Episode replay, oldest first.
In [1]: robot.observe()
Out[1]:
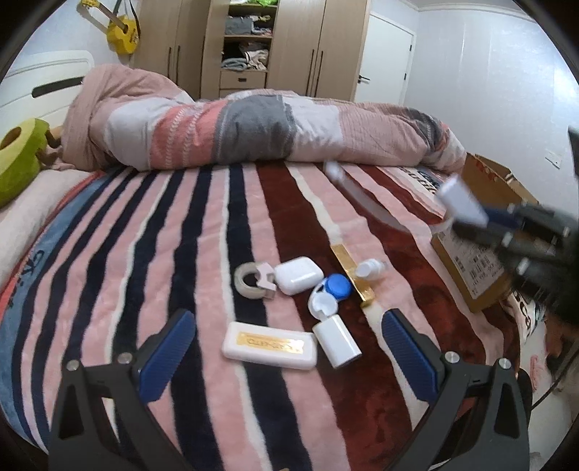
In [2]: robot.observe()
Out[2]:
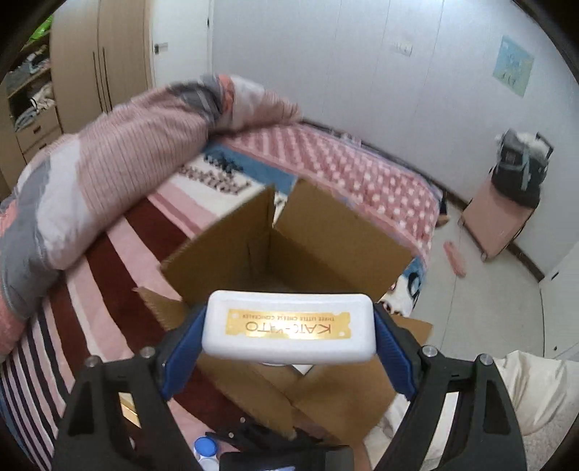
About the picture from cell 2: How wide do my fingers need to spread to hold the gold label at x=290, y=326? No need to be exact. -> The span of the gold label at x=290, y=326 from edge to edge is 12 millimeters.
